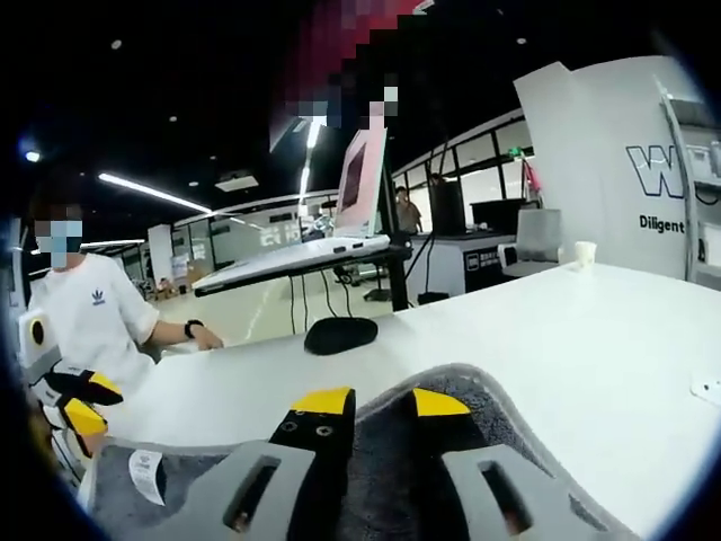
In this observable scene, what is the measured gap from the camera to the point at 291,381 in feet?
0.77

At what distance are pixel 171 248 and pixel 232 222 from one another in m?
2.10

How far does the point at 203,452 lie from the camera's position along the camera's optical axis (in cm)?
11.9

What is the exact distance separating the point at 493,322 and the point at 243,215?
19.316 ft

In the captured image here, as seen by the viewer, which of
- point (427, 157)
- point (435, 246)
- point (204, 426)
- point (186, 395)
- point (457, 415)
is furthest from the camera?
point (427, 157)

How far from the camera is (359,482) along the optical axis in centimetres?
10.5

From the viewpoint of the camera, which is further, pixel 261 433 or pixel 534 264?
pixel 534 264

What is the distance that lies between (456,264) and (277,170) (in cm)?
439.1

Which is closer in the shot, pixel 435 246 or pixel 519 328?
pixel 519 328

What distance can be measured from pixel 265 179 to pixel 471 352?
580.7cm

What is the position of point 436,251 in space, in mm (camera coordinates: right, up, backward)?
(627, 298, -2261)

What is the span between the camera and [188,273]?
4.92 m

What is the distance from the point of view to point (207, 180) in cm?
384.5

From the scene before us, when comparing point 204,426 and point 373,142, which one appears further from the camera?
point 373,142

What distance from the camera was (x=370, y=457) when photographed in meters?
0.12

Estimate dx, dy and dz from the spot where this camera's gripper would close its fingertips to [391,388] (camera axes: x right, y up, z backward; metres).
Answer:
(0.007, -0.044, -0.080)

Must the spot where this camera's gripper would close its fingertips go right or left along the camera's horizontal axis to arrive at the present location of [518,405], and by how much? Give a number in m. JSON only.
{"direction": "right", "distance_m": 0.109}

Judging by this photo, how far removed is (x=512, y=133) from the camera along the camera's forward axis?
8.377 feet

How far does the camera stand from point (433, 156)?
14.331 ft

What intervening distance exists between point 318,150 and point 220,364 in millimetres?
4587

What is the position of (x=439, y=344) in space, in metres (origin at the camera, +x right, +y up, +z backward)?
(0.084, -0.077, -0.281)

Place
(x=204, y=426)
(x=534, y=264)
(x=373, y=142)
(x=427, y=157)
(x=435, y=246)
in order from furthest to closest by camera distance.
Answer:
(x=427, y=157)
(x=435, y=246)
(x=534, y=264)
(x=373, y=142)
(x=204, y=426)

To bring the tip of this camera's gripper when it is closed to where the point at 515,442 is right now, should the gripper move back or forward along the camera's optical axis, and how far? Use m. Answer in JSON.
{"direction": "back", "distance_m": 0.019}

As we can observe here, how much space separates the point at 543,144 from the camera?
5.428ft

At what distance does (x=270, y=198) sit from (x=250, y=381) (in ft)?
18.65

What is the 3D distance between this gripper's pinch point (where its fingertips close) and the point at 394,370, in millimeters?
119

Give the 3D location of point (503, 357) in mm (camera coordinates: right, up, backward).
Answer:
(143, -82, -223)
